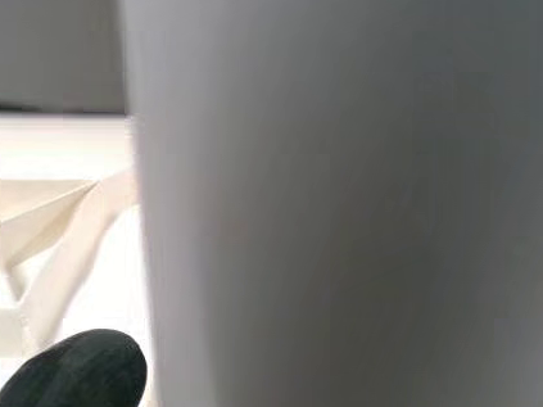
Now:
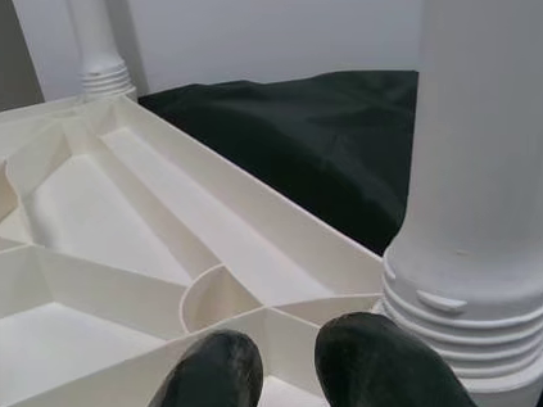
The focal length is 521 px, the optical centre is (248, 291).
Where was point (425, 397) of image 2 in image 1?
on the gripper
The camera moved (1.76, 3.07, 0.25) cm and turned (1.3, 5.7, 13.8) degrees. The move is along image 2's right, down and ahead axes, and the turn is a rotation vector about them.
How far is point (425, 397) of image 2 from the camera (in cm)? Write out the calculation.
Match in image 1: it moves with the camera, so can't triangulate
Estimated depth ~ 6.5 cm
